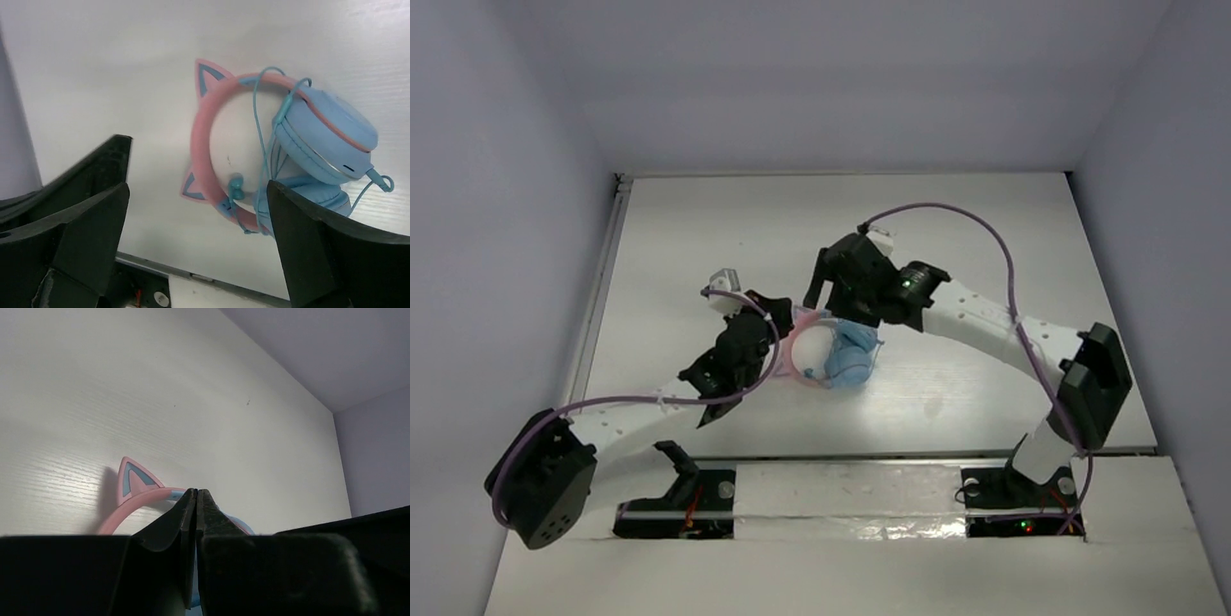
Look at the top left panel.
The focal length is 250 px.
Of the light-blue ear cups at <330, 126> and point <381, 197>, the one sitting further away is point <381, 197>.
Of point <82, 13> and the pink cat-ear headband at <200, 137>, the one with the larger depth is point <82, 13>.
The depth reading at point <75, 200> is 6.7 inches.
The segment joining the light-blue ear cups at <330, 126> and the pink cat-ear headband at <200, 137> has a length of 6.0 inches.
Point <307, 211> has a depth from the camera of 3.8 inches.
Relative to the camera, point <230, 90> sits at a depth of 10.9 inches.
